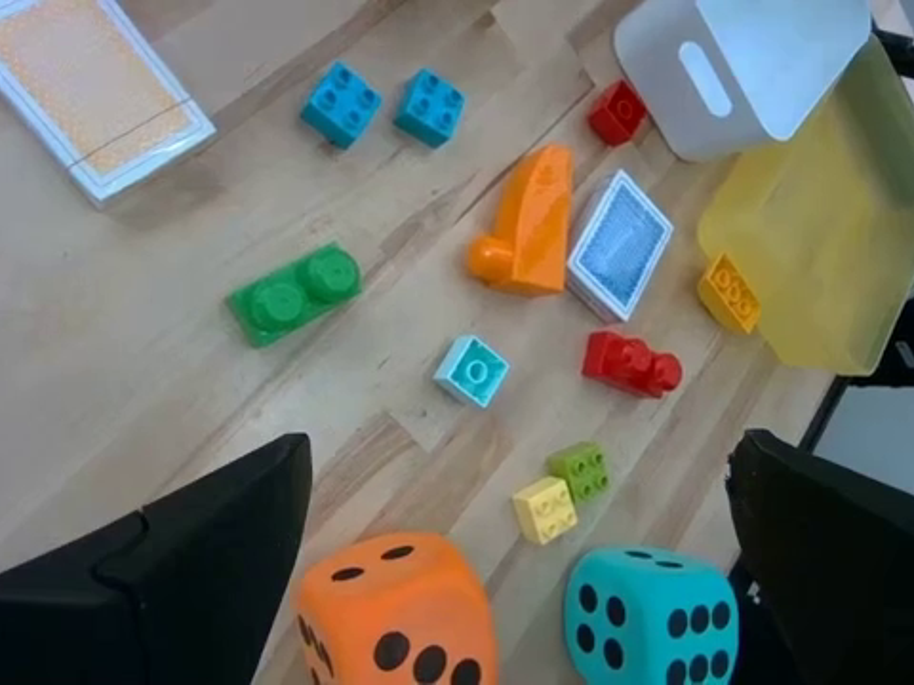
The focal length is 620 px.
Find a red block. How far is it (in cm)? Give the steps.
Pixel: (623, 364)
Edge pixels: (587, 348), (678, 382)
Size in pixels = sqrt((678 - 587)**2 + (382 - 348)**2) = 97 px
True size ~ 6.7 cm
Distance = focal length * true size / size in pixels = 620 * 6.7 / 97 = 42.8 cm
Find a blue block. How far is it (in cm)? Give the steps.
Pixel: (339, 107)
Edge pixels: (322, 134), (361, 80)
Size in pixels = sqrt((361 - 322)**2 + (134 - 80)**2) = 67 px
True size ~ 3.7 cm
Distance = focal length * true size / size in pixels = 620 * 3.7 / 67 = 34.2 cm
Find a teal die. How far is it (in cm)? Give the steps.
Pixel: (650, 606)
Edge pixels: (566, 615), (735, 615)
Size in pixels = 735 - 566 = 169 px
True size ~ 10.5 cm
Distance = focal length * true size / size in pixels = 620 * 10.5 / 169 = 38.5 cm
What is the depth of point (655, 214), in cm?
45.4
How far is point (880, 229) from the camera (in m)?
0.592
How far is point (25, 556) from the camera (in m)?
0.275
